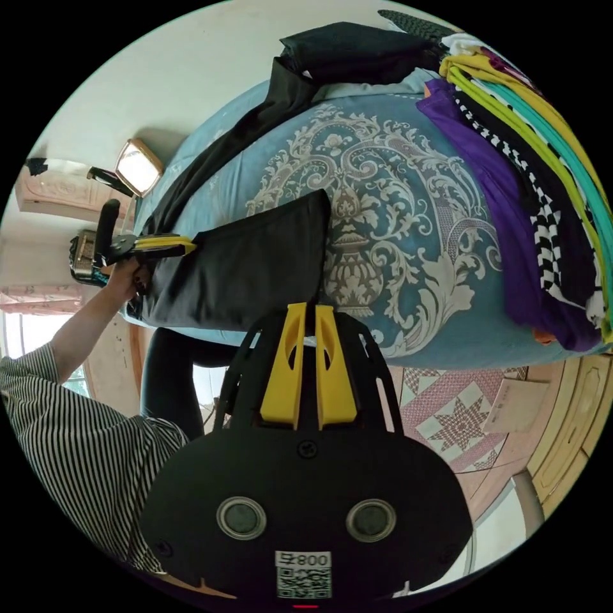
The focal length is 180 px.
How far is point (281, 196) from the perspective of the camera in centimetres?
23.5

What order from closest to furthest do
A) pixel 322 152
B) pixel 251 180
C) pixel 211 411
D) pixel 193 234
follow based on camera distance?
pixel 322 152
pixel 251 180
pixel 193 234
pixel 211 411

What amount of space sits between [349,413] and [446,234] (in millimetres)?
193

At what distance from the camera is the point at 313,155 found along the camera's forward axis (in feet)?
0.70

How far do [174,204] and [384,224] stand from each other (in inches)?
23.11

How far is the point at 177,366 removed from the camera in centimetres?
41.8

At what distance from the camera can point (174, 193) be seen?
420 millimetres

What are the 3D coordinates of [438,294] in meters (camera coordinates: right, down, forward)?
(0.126, -0.018, 0.148)

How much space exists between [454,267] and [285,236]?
196mm

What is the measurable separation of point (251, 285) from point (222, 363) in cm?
51.2

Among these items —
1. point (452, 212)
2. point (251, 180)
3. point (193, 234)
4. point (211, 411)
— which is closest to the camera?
point (452, 212)

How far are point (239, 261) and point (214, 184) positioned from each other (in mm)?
278

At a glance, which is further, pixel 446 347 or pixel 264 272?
pixel 264 272

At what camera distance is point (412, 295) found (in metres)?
0.16

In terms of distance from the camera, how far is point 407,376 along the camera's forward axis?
59.6cm

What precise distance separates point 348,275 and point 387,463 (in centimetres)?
17.3

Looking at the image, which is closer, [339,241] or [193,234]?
[339,241]

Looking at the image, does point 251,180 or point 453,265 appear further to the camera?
point 251,180

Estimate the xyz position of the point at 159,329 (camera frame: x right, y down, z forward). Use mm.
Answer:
(-462, 52, 439)

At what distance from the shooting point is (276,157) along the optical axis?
0.25m

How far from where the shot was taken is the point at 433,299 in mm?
150

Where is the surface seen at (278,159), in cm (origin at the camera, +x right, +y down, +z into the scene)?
(-5.5, -26.6, 24.4)

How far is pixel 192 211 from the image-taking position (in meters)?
0.36
